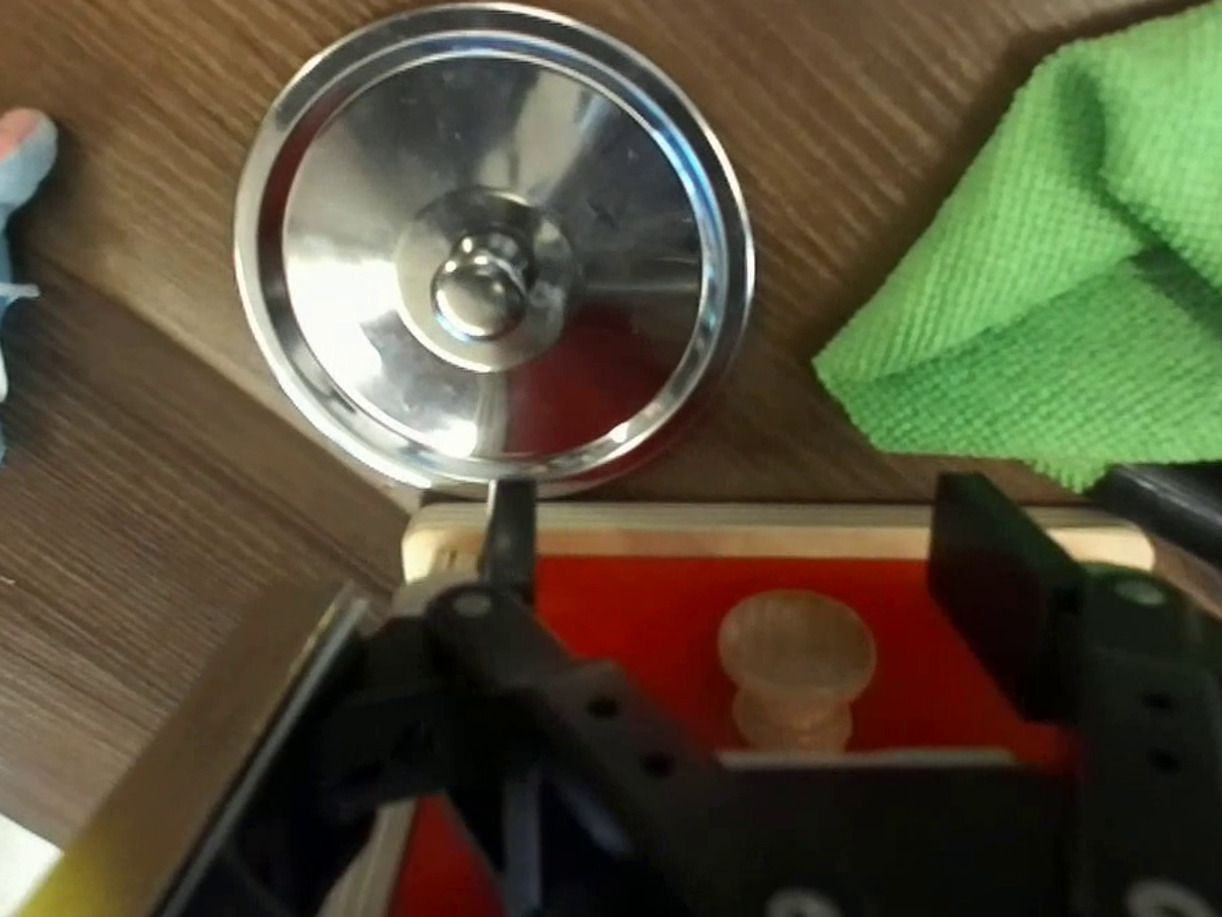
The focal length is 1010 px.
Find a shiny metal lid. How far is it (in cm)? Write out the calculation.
Pixel: (383, 243)
Endpoints: (233, 249), (754, 249)
Apparent size = 754 − 233 = 521 px
True size ≈ 10.0 cm
Depth = focal length × true size / apparent size = 1010 × 10.0 / 521 = 19.4 cm
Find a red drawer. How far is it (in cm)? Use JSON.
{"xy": [646, 623], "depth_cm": 18.3}
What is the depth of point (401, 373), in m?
0.206
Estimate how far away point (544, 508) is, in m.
0.215
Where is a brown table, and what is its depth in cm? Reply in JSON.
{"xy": [152, 394], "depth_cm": 21.7}
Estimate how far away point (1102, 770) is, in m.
0.082
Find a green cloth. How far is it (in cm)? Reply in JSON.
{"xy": [1196, 203], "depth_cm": 15.2}
